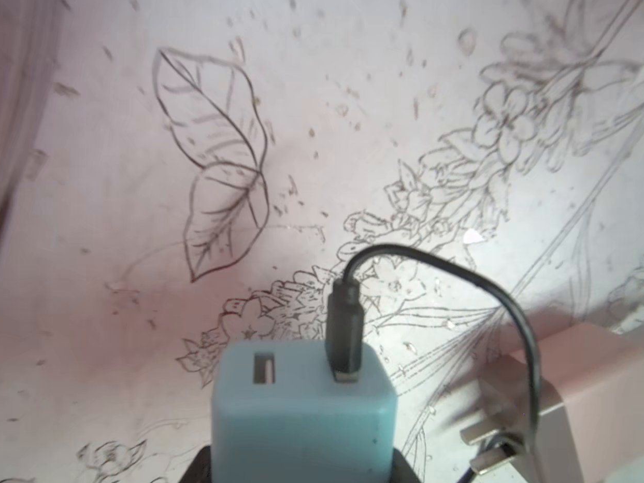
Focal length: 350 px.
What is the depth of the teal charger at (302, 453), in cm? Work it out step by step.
Real size ~ 3.8 cm
Edges: (211, 453), (392, 453)
Apparent size = 392 - 211 = 181 px
Depth = focal length * real size / apparent size = 350 * 3.8 / 181 = 7.3 cm
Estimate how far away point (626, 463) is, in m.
0.116
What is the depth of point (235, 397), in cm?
7.1
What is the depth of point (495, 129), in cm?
11.4
